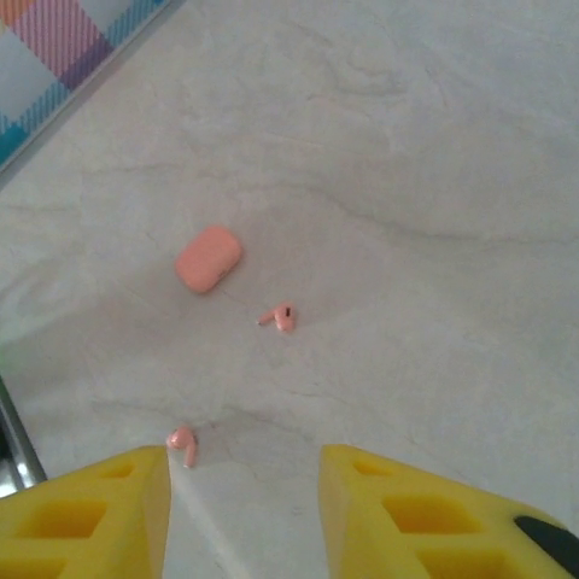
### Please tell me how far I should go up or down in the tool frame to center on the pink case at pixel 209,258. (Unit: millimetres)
Down: 83 mm

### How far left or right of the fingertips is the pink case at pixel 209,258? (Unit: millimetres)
Left: 26 mm

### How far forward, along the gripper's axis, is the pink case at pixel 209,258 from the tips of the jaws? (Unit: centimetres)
31.2 cm

